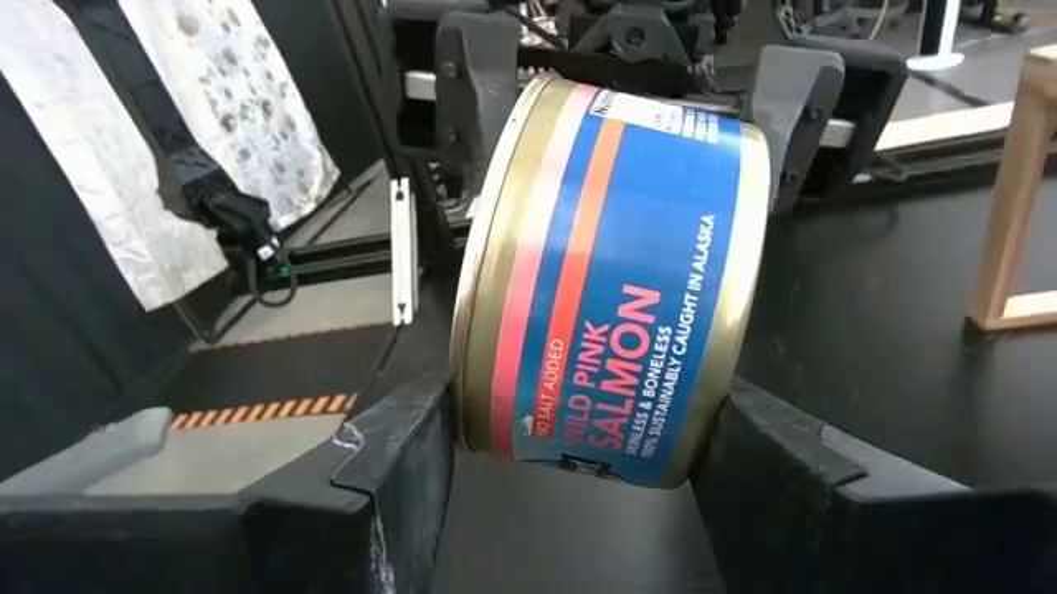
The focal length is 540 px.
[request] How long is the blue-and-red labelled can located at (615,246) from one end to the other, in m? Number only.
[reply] 0.069
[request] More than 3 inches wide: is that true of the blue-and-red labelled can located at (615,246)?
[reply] No
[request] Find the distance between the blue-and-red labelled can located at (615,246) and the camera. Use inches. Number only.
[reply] 3.3
